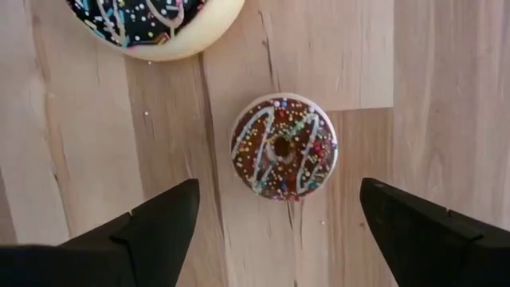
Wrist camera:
Question: Estimate the sideways and vertical offset of the small brown sprinkled donut at column 284, row 147 from the gripper's line of sight. Report lengths in cm.
Answer: 0.0 cm left, 1.7 cm up

Question: What is the forward (approach-axis) distance from the jaw tips to the larger dark-iced donut at column 155, row 23 (cm)?
Answer: Around 1.1 cm

Question: Is the larger dark-iced donut at column 155, row 23 left or right of the robot hand?
Answer: Left

Question: by how far is the larger dark-iced donut at column 155, row 23 above or below the gripper axis in the wrist cam image
Report lengths in cm.
Answer: 6.4 cm up

